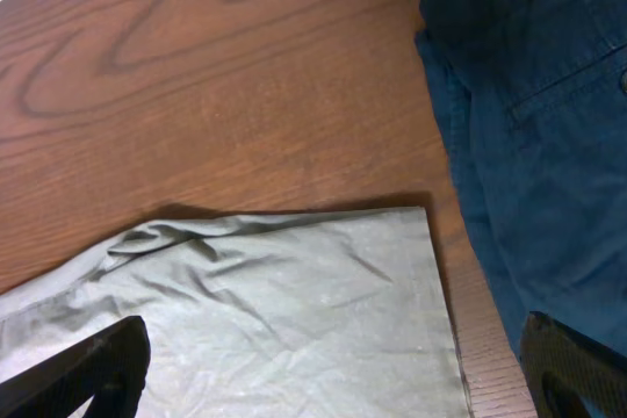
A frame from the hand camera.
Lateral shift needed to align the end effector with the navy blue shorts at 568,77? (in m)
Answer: 0.145 meters to the right
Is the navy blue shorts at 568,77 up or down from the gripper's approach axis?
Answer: up
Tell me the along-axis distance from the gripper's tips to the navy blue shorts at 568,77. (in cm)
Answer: roughly 17.2 centimeters
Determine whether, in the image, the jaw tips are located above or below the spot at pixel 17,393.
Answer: above
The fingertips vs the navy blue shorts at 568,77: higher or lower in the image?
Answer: lower
